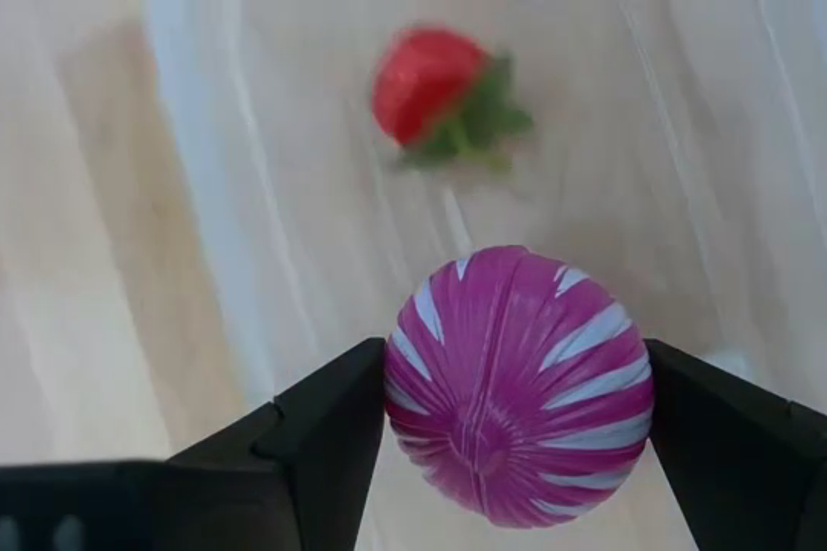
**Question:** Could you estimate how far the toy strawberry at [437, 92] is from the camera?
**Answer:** 117 mm

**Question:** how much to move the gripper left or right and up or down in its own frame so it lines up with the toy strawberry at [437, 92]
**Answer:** Left 19 mm, up 57 mm

